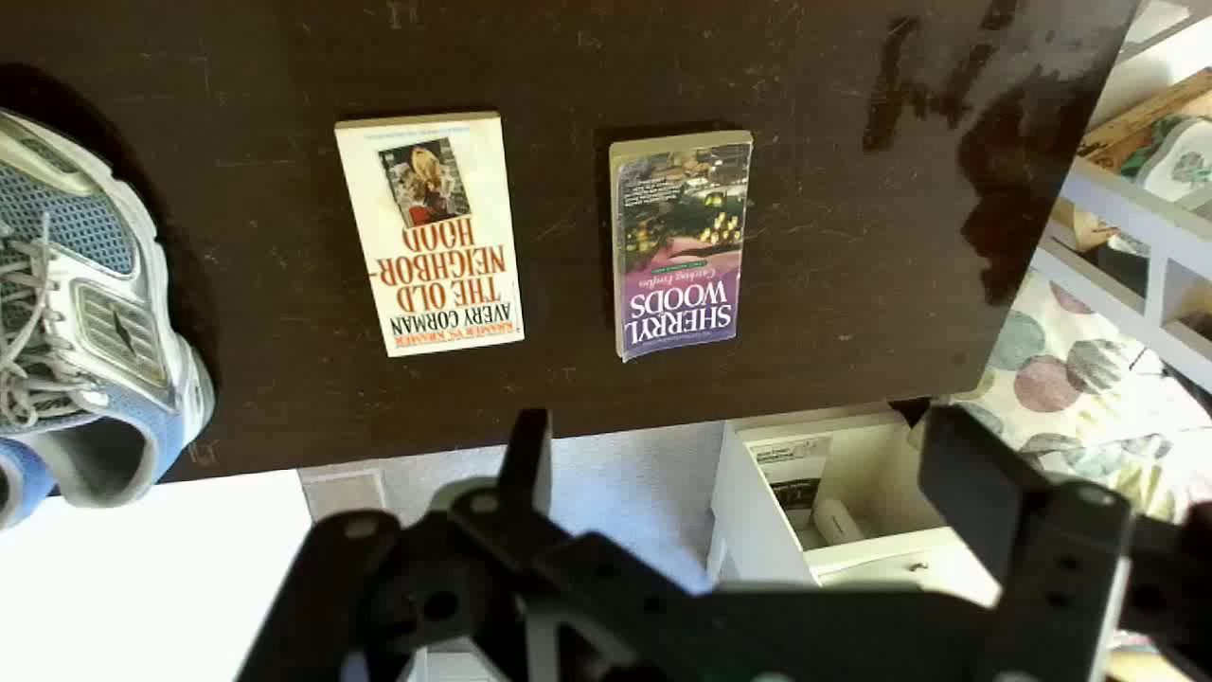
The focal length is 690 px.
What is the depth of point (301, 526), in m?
1.532
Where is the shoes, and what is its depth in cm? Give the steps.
Pixel: (109, 317)
Edges: (107, 165), (107, 507)
Size in pixels = 507 − 165 = 342 px
True size ≈ 23.8 cm
Distance from the camera = focal length × true size / size in pixels = 690 × 23.8 / 342 = 48.0 cm
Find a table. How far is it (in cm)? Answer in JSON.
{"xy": [852, 285], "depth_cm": 61.9}
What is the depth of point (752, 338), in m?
0.629
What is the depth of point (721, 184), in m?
0.504
